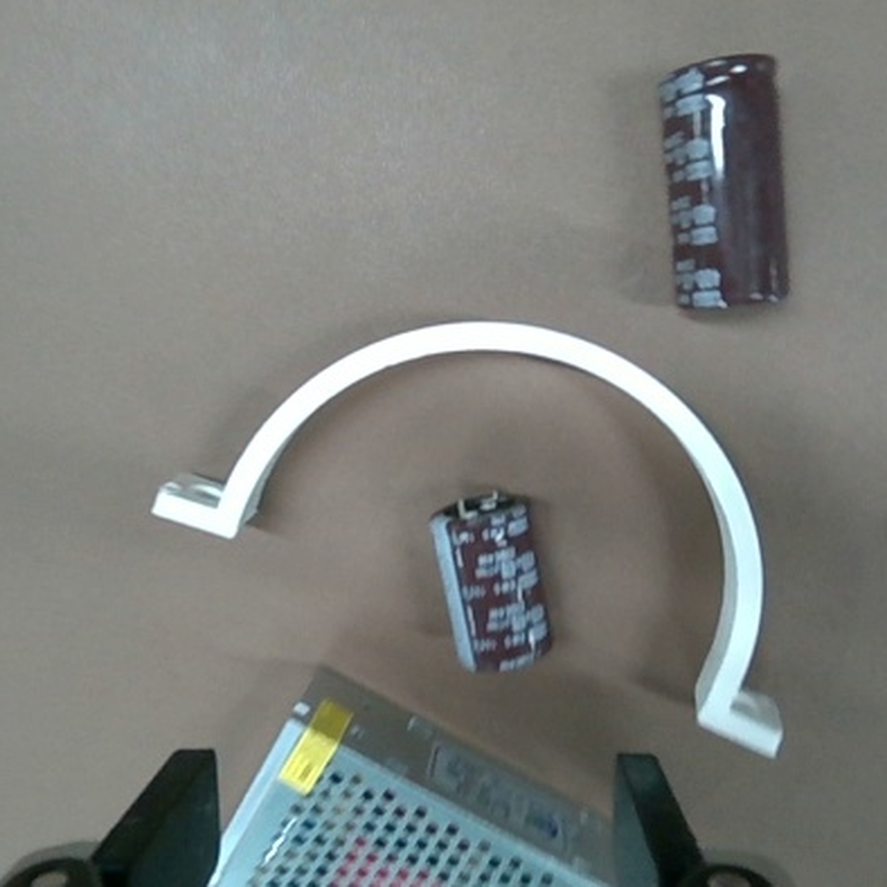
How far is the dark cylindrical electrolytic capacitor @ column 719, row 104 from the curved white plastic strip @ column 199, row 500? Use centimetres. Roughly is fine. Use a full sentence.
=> The curved white plastic strip @ column 199, row 500 lies at a distance from the dark cylindrical electrolytic capacitor @ column 719, row 104 of about 18 cm.
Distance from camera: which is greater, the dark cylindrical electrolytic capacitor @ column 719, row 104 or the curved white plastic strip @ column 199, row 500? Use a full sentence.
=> Between the dark cylindrical electrolytic capacitor @ column 719, row 104 and the curved white plastic strip @ column 199, row 500, the greater distance from the camera belongs to the curved white plastic strip.
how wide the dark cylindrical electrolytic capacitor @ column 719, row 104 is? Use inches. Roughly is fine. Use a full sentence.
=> The width of the dark cylindrical electrolytic capacitor @ column 719, row 104 is 1 in.
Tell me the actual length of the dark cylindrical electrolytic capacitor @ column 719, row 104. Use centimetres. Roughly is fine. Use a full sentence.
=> At full length, the dark cylindrical electrolytic capacitor @ column 719, row 104 measures close to 6 cm.
